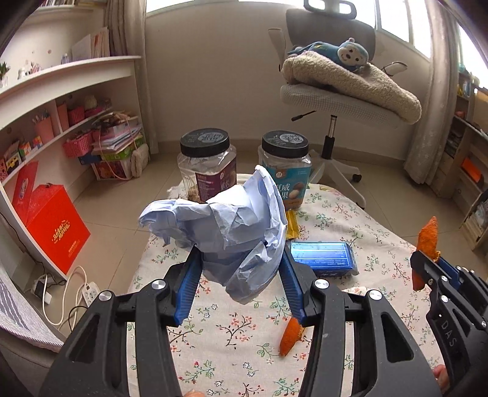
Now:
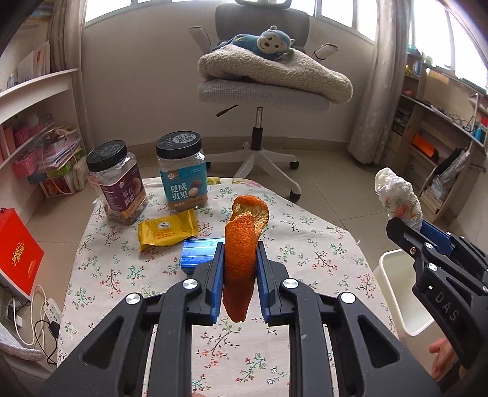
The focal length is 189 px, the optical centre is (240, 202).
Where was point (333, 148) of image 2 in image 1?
[390, 164]
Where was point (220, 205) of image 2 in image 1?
[314, 210]
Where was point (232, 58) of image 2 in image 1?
[318, 66]
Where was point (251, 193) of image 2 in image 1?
[339, 201]
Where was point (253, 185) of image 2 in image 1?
[338, 194]
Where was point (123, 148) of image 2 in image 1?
[227, 138]
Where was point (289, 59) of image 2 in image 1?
[366, 73]
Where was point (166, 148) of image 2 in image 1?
[277, 145]
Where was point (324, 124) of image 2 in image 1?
[384, 140]
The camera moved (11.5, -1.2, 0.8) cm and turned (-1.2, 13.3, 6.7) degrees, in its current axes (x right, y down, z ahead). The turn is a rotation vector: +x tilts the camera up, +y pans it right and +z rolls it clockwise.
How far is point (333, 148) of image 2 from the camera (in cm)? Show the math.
In image 1: (390, 164)
Lens distortion: too large to triangulate
Depth by eye: about 140.3 cm
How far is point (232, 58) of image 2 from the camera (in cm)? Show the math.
In image 1: (318, 66)
Lens distortion: too large to triangulate
Depth by eye: about 46.9 cm
